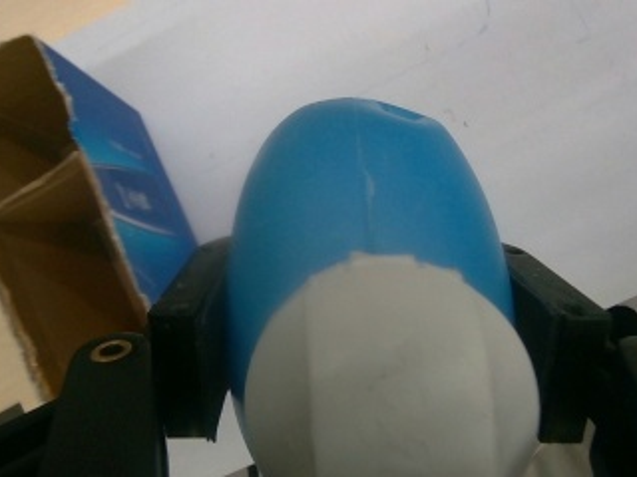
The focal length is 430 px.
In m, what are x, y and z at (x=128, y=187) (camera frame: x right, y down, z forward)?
(-0.146, -0.039, 0.329)

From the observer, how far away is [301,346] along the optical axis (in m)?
0.062

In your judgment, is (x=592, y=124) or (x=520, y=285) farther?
(x=592, y=124)

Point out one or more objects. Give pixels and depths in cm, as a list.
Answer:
- bottle [359, 229]: 7.3 cm

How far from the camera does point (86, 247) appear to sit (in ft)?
1.325

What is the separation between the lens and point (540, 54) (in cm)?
47.9

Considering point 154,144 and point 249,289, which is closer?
point 249,289

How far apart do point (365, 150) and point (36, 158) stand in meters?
0.412

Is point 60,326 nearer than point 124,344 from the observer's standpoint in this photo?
No

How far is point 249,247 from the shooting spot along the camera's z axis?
8.2 centimetres

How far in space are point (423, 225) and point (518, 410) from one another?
3.2 centimetres

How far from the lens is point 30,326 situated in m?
0.293

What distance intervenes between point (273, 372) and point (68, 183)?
31.2 cm

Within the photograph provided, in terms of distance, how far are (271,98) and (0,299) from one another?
0.305 metres

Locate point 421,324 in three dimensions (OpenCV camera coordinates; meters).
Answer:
(0.015, 0.012, 0.062)

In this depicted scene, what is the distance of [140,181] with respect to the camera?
0.362 metres

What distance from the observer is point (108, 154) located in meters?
0.319

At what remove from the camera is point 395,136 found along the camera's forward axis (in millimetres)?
88
